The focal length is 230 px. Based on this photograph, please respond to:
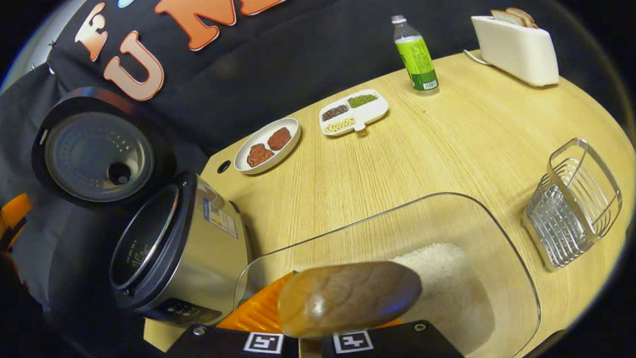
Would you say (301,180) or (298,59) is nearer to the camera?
(301,180)

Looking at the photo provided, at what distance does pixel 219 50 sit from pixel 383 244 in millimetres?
711

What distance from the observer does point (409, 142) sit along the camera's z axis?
0.344m

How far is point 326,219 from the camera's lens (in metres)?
0.319

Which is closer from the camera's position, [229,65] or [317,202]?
[317,202]

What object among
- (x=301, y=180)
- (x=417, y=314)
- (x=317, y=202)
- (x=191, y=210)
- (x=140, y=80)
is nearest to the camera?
(x=417, y=314)

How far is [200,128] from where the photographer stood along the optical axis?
0.745 meters

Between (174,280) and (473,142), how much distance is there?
16.98 inches

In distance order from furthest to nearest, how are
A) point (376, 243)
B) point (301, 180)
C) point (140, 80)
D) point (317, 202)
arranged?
point (140, 80) > point (301, 180) > point (317, 202) > point (376, 243)

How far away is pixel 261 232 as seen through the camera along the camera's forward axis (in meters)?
0.366

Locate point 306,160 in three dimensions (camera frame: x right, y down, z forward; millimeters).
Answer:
(-24, -45, 458)

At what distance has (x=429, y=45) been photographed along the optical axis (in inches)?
19.69

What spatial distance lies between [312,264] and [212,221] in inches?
5.63

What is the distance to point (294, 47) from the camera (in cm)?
53.5

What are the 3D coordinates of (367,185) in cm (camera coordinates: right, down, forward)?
(7.6, 1.1, 32.6)

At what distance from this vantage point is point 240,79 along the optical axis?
0.607 m

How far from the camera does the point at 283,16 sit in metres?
0.453

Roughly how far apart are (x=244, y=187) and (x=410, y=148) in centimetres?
37.9

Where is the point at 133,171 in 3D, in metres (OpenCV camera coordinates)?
(-0.273, -0.011, 0.242)

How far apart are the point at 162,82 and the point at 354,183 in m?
0.751

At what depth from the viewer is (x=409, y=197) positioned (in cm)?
27.4

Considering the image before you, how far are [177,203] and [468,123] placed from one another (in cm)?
45.5

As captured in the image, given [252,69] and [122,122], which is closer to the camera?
[122,122]
